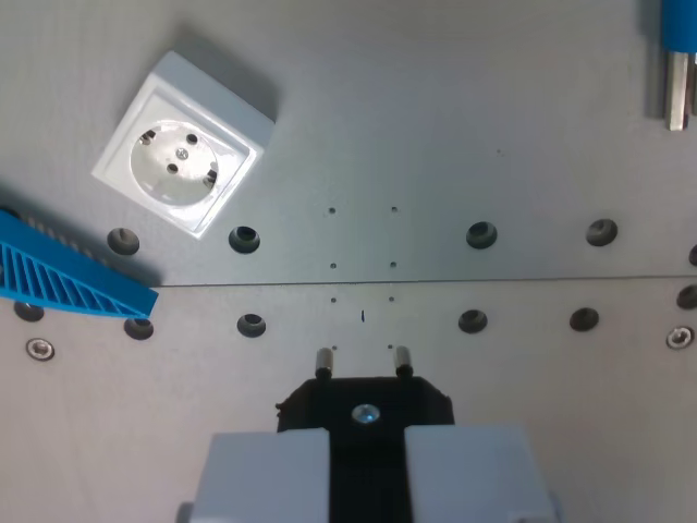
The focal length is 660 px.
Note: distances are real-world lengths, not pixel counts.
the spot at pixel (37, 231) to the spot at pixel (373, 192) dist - 184 mm
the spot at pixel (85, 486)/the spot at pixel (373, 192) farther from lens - The spot at pixel (85, 486)
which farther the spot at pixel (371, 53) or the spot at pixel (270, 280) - The spot at pixel (270, 280)
